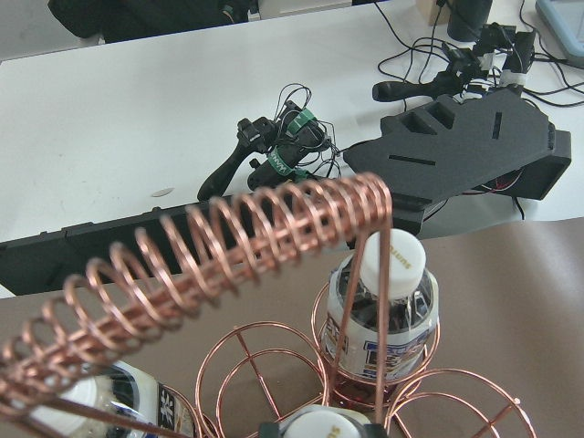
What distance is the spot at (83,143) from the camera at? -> The spot at (83,143) appears at a camera distance of 755 mm.
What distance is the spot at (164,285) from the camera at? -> The spot at (164,285) appears at a camera distance of 90 mm.
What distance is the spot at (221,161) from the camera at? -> The spot at (221,161) appears at a camera distance of 700 mm.
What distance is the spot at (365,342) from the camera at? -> The spot at (365,342) appears at a camera distance of 229 mm.
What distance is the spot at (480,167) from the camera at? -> The spot at (480,167) appears at a camera distance of 467 mm.
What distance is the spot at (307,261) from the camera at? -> The spot at (307,261) appears at a camera distance of 455 mm.
